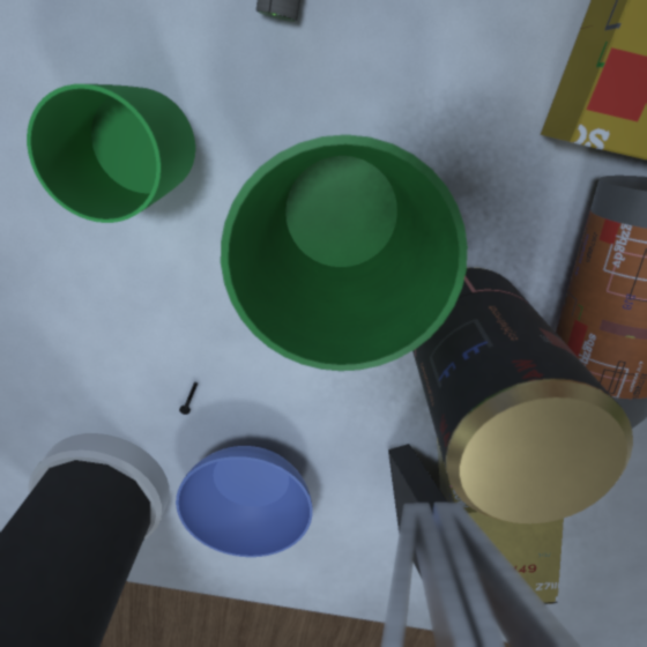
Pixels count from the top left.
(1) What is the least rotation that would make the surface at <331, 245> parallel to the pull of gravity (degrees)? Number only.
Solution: 90
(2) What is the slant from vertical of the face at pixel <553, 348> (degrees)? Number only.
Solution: 0
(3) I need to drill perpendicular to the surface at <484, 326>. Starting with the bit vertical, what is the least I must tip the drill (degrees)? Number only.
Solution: 90
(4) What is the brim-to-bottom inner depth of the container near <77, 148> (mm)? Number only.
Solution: 50
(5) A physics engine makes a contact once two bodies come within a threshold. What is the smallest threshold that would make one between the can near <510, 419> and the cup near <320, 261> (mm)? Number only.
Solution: 16
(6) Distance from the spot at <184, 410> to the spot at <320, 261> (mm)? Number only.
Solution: 132
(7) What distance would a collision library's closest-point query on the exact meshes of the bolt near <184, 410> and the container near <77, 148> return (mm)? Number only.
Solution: 115
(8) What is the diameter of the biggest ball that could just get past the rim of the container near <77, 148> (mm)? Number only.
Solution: 49
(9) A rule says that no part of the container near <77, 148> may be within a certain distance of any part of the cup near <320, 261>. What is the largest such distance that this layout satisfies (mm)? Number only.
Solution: 37
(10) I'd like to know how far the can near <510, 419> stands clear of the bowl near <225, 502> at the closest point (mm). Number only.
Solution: 101
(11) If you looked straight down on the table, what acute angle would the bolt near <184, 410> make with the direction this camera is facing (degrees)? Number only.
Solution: 22
